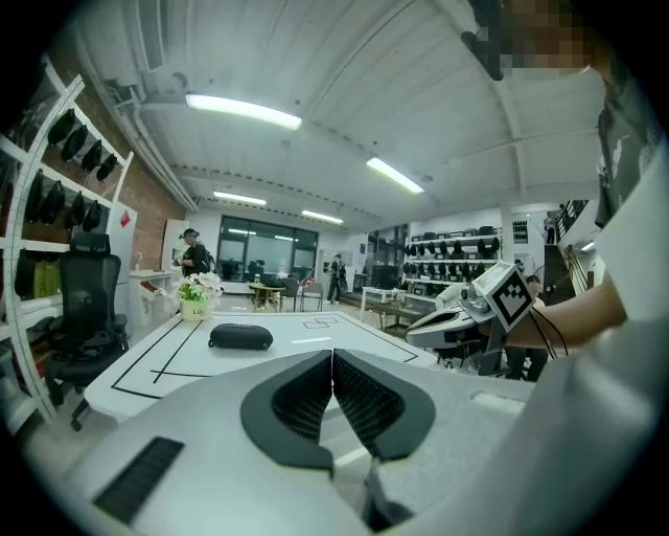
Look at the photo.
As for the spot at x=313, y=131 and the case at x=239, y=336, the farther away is the spot at x=313, y=131.
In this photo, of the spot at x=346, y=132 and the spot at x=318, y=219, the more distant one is the spot at x=318, y=219.
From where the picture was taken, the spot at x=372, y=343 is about 0.50 metres away.
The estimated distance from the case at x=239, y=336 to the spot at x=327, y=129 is 2.44 metres.
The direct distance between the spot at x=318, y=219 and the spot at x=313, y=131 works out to 3.08 metres.
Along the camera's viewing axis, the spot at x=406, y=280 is 3.46 metres out.
